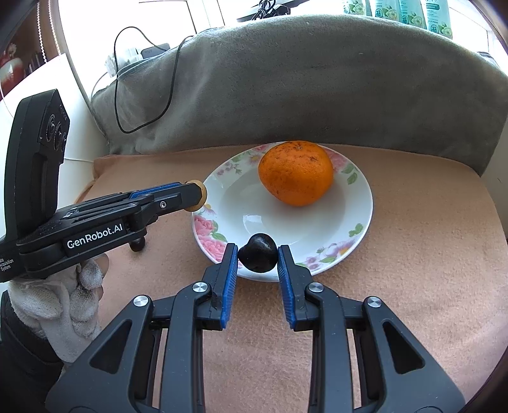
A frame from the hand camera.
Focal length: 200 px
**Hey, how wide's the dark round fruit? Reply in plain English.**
About 0.022 meters across.

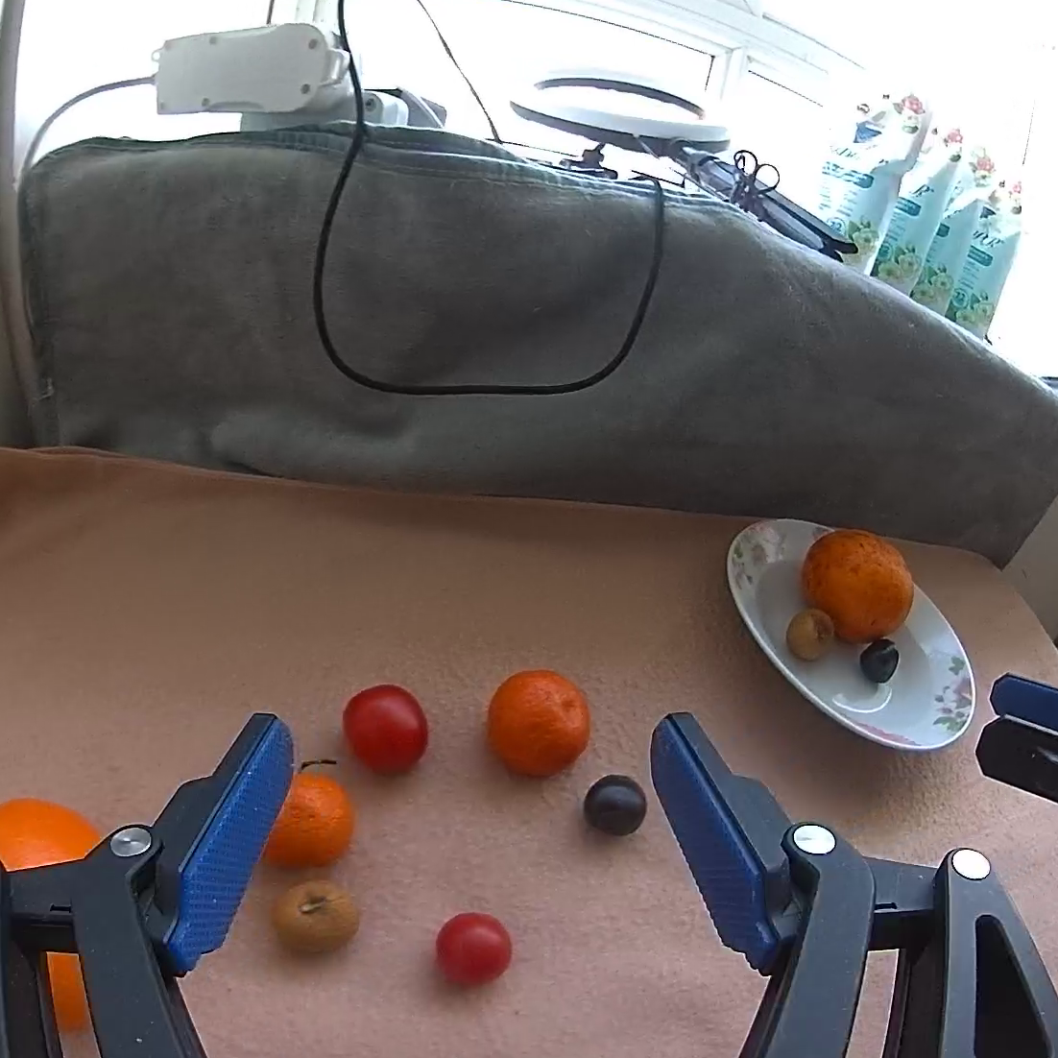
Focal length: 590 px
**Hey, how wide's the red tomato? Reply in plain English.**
About 0.032 meters across.

